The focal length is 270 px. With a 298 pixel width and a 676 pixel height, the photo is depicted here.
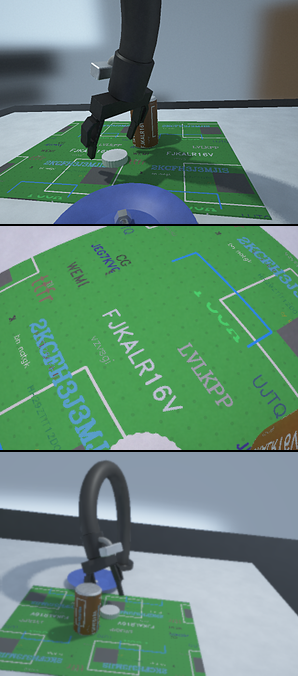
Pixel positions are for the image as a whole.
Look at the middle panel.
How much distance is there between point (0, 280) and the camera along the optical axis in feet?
0.83

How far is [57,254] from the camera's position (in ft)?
0.89

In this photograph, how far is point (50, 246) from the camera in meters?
0.28

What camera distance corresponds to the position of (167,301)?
0.23 metres

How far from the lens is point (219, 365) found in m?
0.20

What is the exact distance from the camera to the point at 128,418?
0.18 metres
